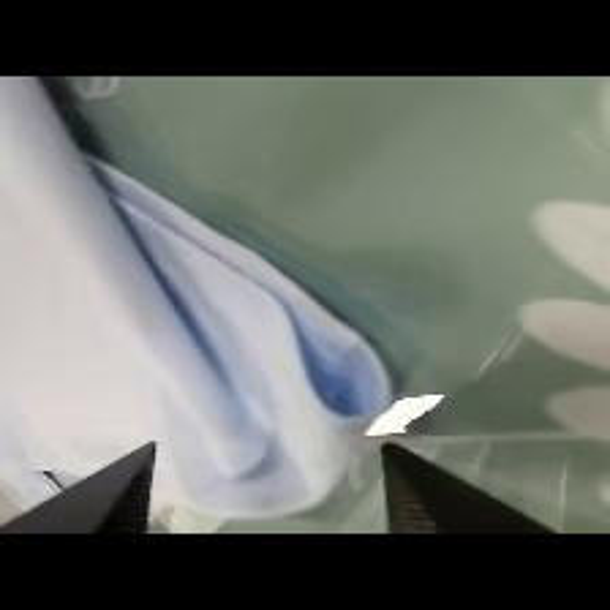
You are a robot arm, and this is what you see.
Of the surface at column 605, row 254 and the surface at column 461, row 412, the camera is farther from the surface at column 461, row 412.
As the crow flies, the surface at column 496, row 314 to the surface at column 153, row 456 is 106 millimeters.
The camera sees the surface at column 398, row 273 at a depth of 147 millimeters.
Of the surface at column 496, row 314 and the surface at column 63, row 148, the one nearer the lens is the surface at column 496, row 314.
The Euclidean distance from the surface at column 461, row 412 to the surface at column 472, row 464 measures 19 millimeters.
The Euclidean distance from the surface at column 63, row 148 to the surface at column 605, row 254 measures 146 millimeters.
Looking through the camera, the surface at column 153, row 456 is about 187 millimeters away.
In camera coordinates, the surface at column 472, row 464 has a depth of 172 millimeters.
